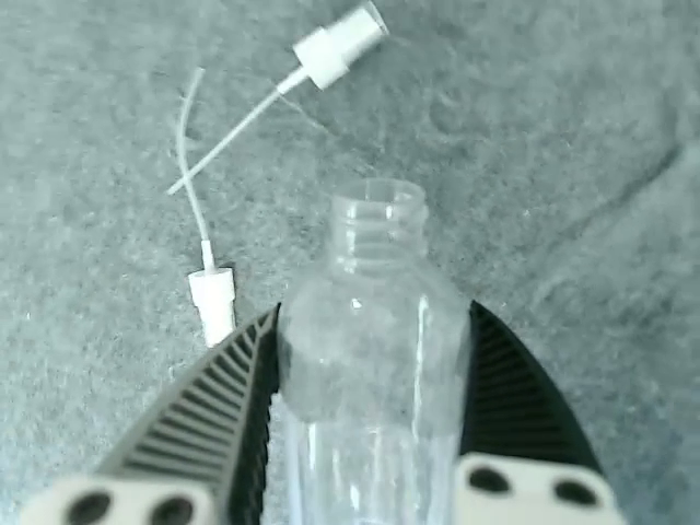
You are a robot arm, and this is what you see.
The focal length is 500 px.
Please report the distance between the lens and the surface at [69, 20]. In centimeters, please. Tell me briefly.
Around 22.7 cm.
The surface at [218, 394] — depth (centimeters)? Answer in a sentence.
The surface at [218, 394] sits about 9.9 cm away.
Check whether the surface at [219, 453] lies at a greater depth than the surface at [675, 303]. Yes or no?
no
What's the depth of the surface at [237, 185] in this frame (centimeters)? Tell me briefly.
About 22.6 cm from the camera.
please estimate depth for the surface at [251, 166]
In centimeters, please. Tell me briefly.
22.3 cm.
